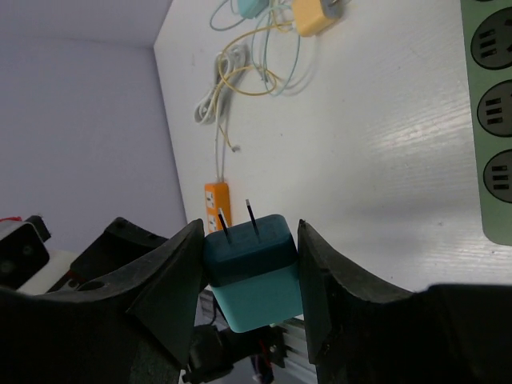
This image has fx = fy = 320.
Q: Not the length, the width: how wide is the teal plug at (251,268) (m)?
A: 0.038 meters
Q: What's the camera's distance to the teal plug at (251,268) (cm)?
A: 12.9 centimeters
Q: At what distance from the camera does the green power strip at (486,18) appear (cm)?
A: 20.5 centimeters
